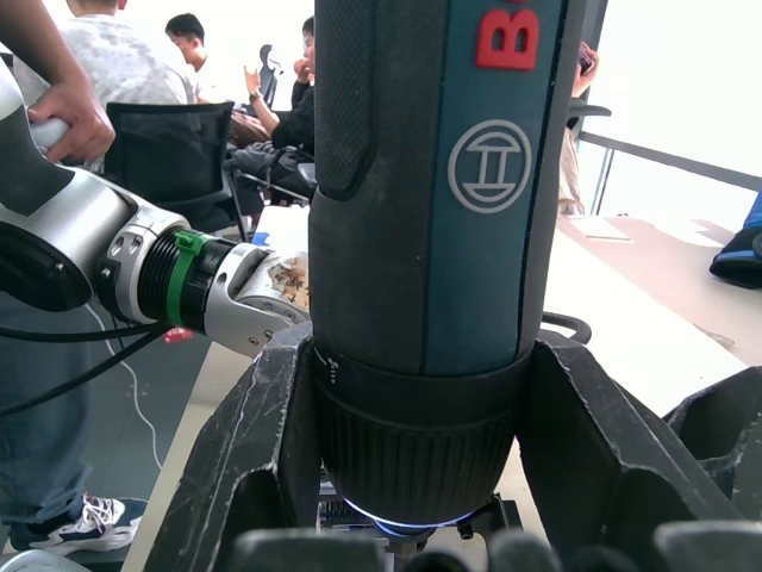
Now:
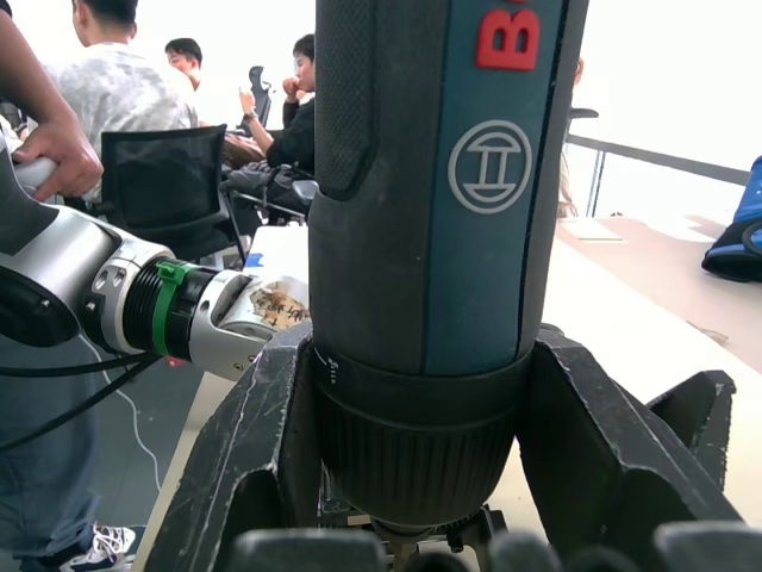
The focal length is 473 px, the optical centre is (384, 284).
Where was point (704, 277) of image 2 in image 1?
[711, 281]
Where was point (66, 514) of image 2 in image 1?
[56, 483]
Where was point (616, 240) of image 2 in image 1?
[623, 239]
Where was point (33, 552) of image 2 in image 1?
[23, 518]
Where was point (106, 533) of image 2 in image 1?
[96, 504]
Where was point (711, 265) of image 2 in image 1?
[719, 269]
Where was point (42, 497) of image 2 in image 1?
[34, 465]
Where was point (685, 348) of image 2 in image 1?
[692, 351]
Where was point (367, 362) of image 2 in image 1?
on the gripper
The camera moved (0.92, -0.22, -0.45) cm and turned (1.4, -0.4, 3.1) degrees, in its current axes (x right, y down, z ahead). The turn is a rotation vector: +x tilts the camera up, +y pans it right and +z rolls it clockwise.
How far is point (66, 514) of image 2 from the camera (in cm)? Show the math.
Match in image 1: (56, 483)
Lens distortion: small
With the camera's turn undone = (56, 483) rotated by (-1.4, 0.4, -3.1) degrees = (69, 513)
Disparity in x = 69 - 66 = 3 px, too small to triangulate
Depth: about 80.8 cm
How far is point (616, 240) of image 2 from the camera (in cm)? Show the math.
Match in image 1: (623, 239)
Lens distortion: small
With the camera's turn undone = (623, 239) rotated by (-1.4, 0.4, -3.1) degrees = (624, 238)
Disparity in x = 624 - 616 = 8 px, too small to triangulate
Depth: about 60.8 cm
